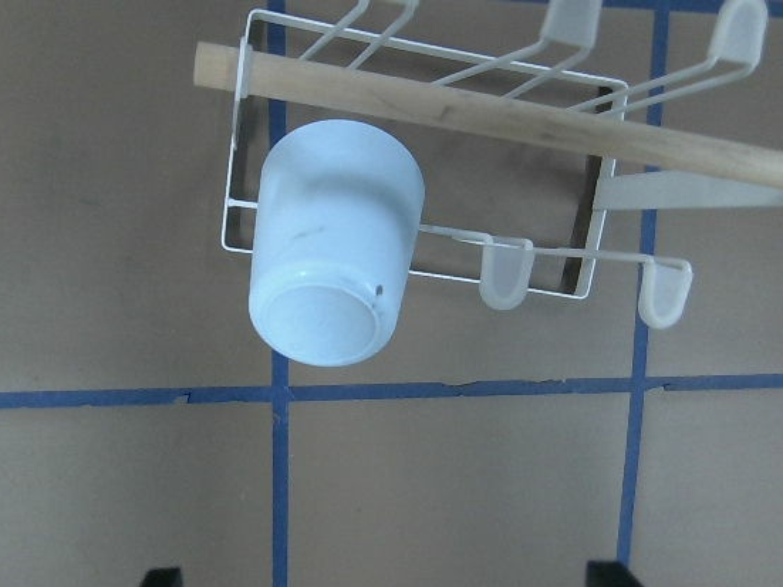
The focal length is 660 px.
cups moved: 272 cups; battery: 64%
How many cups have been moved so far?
272 cups have been moved so far.
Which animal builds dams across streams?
The beaver
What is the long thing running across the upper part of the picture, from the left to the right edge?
A wooden rod
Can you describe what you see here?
A pale blue cup hangs upside down on a white wire rack with a wooden rod across it, above a tiled surface with blue lines.
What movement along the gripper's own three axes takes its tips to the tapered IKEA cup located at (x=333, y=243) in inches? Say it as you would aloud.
zero inches to the left, three inches up, four inches forward
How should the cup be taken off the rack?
Grip it gently around its sides and slide it off the prong without tugging on the rack.
